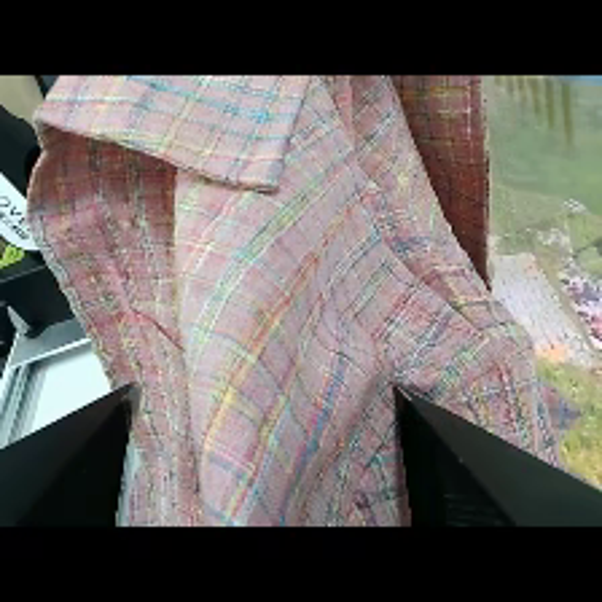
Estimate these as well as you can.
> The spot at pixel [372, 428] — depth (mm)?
117 mm.
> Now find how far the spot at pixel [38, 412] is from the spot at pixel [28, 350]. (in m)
0.095 m.
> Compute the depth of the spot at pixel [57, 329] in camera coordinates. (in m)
0.695 m.
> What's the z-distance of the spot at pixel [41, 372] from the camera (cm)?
66.4 cm.
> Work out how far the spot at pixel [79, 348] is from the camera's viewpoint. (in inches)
26.3 in.
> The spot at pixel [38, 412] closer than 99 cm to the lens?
Yes.
